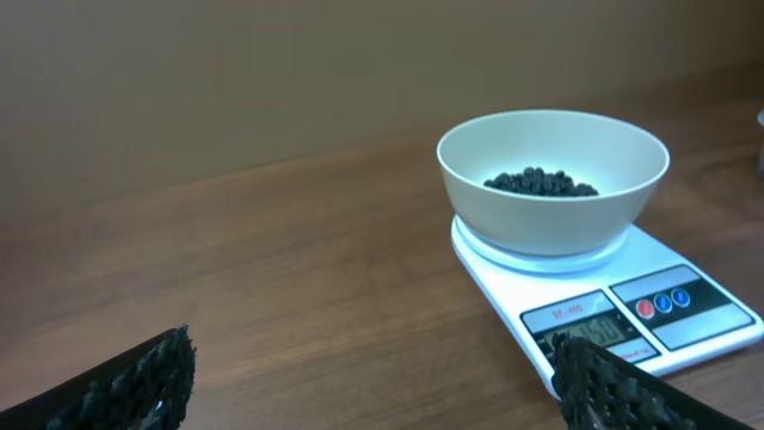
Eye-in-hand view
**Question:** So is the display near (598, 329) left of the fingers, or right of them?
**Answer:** right

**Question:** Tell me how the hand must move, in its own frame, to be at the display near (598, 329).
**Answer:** right by 144 mm, down by 109 mm, forward by 127 mm

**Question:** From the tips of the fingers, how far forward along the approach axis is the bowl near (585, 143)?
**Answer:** 276 mm

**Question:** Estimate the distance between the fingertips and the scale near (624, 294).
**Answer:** 250 mm

